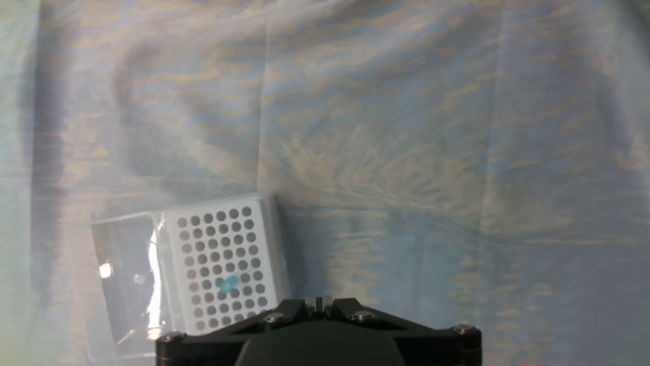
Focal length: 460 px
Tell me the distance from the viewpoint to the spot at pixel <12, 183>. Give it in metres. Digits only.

0.426

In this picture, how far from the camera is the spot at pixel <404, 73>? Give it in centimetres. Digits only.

41.1

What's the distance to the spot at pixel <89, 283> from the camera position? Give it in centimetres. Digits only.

42.8

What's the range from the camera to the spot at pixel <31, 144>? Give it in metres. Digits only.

0.424

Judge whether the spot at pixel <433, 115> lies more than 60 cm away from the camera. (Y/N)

N

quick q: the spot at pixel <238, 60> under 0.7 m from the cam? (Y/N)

Y

